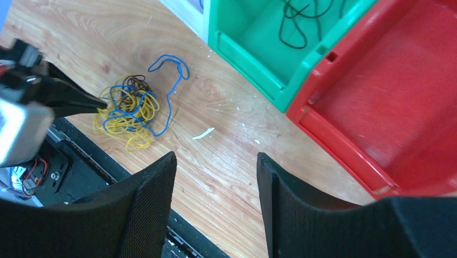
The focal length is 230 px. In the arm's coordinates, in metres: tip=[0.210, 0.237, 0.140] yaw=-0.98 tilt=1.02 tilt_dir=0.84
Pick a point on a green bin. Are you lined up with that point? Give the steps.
Green bin: at (239, 47)
Going straight down, the gripper lands at: (263, 155)
Offset right in the image ≈ -0.013 m
Offset up in the image ≈ 0.112 m
Image right, in the arm's axes = (cos(yaw), sin(yaw)) = (cos(-0.98), sin(-0.98)) = (0.557, -0.830)
Image up, in the arm's axes = (-sin(yaw), cos(yaw)) = (0.830, 0.557)
Move = offset right · image right + offset up · image up = -0.013 · (0.557, -0.830) + 0.112 · (0.830, 0.557) = (0.086, 0.073) m
New position = tip + move = (0.210, 0.237) + (0.086, 0.073) = (0.296, 0.310) m
Distance to move = √(0.086² + 0.073²) = 0.113 m
Lined up (within 0.02 m)? 0.113 ≥ 0.02, so no
